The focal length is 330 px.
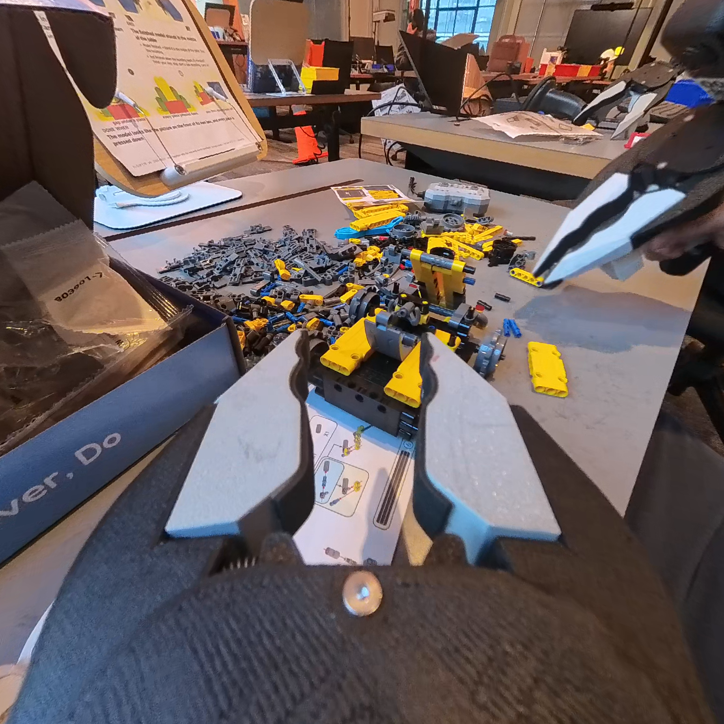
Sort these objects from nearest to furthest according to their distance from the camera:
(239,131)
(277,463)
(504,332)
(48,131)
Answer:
(277,463) → (48,131) → (504,332) → (239,131)

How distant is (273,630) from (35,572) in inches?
7.31

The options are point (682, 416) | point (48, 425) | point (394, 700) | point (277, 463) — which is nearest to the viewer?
point (394, 700)

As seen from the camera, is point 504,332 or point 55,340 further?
point 504,332

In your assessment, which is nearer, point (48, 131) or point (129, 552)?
point (129, 552)

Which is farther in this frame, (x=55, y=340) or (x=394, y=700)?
(x=55, y=340)

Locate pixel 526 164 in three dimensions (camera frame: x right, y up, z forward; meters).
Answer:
(0.309, 0.366, 0.610)

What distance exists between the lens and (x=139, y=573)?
0.183 ft

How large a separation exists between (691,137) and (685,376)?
3.485ft

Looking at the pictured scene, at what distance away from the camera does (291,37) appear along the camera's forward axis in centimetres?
166.6

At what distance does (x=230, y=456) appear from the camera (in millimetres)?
77

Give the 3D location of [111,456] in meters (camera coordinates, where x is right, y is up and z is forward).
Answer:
(-0.136, -0.052, 0.179)

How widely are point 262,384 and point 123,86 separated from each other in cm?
49.6

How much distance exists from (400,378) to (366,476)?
0.203 ft

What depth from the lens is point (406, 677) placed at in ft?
0.136

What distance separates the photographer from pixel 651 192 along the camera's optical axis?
0.810ft

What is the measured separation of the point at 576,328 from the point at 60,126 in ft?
1.330

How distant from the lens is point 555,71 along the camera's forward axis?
3.877 meters

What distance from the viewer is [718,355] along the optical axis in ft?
2.928

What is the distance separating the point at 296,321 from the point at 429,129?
64.9cm

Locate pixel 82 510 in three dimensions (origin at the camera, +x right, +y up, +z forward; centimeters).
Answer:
(-14.8, -7.9, 17.4)

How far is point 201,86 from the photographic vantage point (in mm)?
486

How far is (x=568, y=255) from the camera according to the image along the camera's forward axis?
273 millimetres
